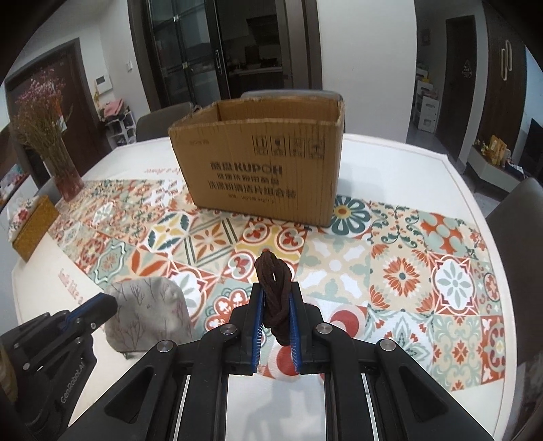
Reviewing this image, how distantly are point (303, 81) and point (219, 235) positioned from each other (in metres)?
1.392

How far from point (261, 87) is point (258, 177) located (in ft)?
10.989

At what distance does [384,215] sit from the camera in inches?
11.66

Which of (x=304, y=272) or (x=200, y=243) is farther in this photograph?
(x=200, y=243)

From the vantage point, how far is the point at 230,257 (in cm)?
27.3

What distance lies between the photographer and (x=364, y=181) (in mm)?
359

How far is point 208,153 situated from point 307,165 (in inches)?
5.09

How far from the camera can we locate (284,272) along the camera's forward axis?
0.114m

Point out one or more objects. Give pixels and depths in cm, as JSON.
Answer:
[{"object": "open brown cardboard box", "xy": [261, 169], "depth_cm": 24.5}]

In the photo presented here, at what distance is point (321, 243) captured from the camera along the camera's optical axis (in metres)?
0.273

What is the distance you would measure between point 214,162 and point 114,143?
2.282m

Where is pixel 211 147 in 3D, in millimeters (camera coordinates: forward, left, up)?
(241, 80, 109)

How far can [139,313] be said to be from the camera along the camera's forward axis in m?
0.148

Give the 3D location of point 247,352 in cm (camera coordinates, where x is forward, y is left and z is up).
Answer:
(6.5, 1.0, -4.2)

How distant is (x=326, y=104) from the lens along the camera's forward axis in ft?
0.911

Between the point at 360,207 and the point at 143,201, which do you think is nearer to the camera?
the point at 360,207

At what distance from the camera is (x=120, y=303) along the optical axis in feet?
0.450

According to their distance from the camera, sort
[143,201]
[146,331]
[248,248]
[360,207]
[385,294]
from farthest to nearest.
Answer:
[143,201] > [360,207] > [248,248] > [385,294] > [146,331]
